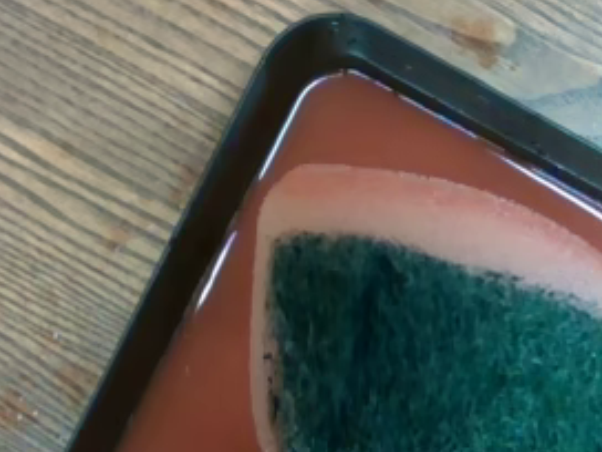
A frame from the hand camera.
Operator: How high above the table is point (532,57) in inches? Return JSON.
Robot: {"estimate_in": 0.0}
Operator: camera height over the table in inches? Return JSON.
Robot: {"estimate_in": 10.6}
